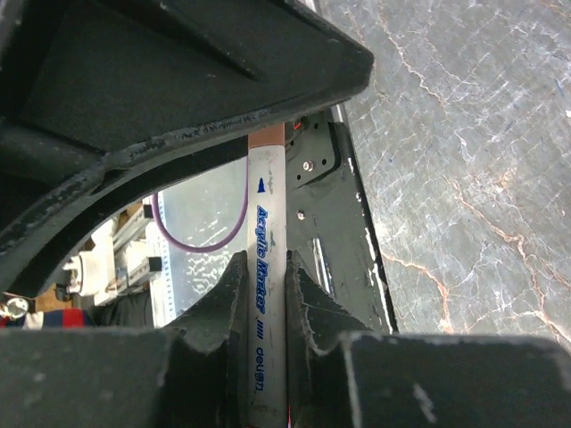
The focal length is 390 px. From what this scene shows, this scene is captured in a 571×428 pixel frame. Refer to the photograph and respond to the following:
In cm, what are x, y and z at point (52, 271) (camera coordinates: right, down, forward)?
(-7.8, 1.9, 12.6)

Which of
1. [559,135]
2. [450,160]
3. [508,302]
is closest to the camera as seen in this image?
[559,135]

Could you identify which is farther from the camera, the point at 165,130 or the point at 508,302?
the point at 508,302

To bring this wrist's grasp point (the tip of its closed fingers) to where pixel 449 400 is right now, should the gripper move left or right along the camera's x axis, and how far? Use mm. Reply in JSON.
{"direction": "right", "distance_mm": 19}

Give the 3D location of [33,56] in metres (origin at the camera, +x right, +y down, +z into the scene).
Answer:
(-0.047, -0.030, 0.070)

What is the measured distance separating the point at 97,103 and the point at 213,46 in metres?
0.029

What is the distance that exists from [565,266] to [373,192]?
153 millimetres

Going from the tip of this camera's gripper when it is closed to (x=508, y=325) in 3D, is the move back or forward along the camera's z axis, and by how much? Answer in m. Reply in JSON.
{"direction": "forward", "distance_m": 0.108}

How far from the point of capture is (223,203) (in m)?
0.555

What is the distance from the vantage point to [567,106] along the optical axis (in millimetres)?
233

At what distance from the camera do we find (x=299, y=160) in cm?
41.2

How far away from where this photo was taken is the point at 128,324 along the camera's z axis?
0.870 metres

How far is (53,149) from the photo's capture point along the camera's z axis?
68 mm

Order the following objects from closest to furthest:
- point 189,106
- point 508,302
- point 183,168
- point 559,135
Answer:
point 189,106
point 183,168
point 559,135
point 508,302

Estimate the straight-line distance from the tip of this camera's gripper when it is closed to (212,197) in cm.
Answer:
44.7

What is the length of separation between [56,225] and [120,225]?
942 millimetres

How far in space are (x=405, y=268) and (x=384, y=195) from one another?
65mm

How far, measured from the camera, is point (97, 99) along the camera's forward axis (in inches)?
3.13

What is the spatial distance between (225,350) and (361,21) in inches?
14.63

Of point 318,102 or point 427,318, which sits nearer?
point 318,102

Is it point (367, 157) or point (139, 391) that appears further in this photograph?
point (367, 157)

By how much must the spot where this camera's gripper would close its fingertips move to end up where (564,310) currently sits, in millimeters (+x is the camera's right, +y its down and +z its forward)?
(172, 41, 84)

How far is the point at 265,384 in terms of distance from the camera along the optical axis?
4.18 inches

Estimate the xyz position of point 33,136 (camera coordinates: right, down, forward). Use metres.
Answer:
(-0.045, -0.014, 0.067)

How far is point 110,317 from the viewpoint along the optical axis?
0.957m

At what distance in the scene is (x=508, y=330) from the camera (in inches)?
10.10

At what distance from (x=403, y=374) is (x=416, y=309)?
301mm
